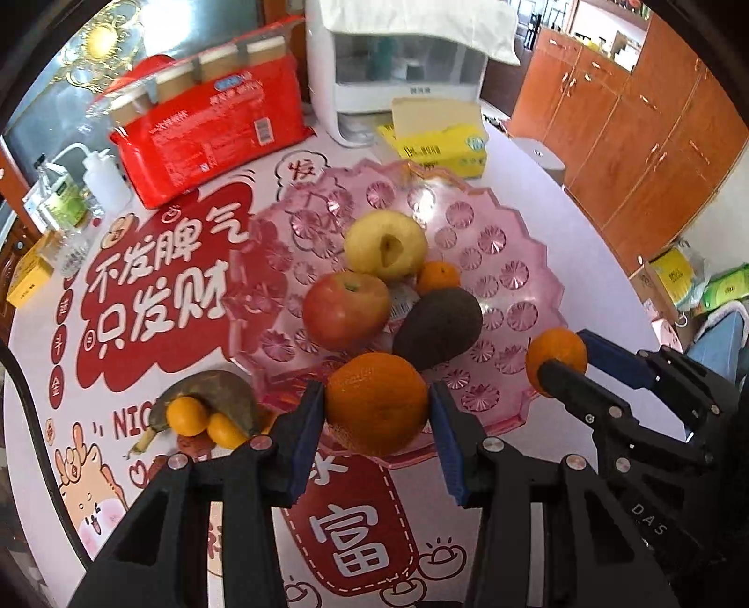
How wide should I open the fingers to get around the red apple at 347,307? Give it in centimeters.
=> ~6.6 centimetres
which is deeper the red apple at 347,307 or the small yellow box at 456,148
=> The small yellow box
